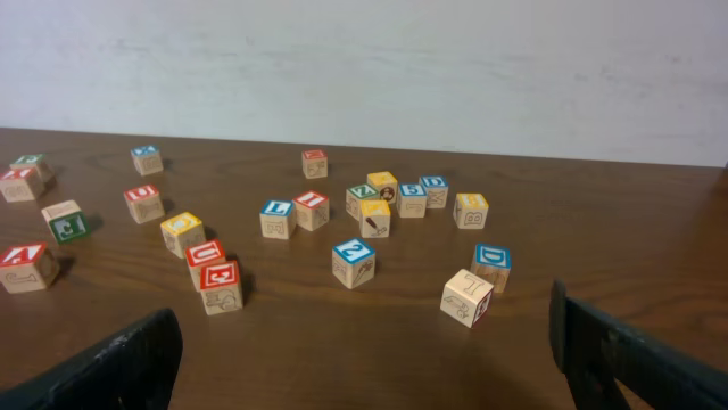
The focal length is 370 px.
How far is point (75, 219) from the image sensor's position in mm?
381

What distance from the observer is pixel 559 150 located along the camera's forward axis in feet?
2.00

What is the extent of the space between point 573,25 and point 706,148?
316 millimetres

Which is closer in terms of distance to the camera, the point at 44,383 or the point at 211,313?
the point at 44,383

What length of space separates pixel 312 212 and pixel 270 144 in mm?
266

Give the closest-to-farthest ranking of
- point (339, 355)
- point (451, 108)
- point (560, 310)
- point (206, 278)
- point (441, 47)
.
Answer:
1. point (560, 310)
2. point (339, 355)
3. point (206, 278)
4. point (441, 47)
5. point (451, 108)

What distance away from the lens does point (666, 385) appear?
6.2 cm

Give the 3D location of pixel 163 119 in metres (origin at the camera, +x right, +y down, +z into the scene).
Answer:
(-0.336, -0.143, 0.626)

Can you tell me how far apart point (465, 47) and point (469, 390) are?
46.2 centimetres

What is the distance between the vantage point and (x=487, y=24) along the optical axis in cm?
52.2

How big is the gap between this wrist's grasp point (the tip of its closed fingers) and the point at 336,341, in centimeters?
21.2

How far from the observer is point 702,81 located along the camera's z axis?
0.54m

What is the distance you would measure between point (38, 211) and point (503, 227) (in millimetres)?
550

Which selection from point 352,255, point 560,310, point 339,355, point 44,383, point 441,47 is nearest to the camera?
point 44,383

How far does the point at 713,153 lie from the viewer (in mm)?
597

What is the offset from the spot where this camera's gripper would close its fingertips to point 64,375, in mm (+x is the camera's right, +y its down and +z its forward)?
(-50, -5, -32)

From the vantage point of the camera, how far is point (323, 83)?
57.8cm

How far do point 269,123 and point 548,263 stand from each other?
0.46 meters

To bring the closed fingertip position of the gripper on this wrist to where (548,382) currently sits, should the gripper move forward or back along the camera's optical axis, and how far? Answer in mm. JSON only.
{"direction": "forward", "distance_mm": 173}

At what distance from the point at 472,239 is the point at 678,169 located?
44.6 centimetres

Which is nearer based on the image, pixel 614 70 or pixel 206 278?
pixel 206 278

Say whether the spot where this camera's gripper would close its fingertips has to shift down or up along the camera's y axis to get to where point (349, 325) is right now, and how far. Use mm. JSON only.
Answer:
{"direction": "down", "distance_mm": 66}

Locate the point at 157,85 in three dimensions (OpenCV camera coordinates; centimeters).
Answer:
(-33.0, -19.0, 59.6)

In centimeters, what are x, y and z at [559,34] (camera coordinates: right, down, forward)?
(28.4, -24.0, 52.3)

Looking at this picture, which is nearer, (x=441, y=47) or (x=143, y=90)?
(x=441, y=47)

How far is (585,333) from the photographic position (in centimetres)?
8.3

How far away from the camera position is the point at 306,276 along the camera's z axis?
35.4cm
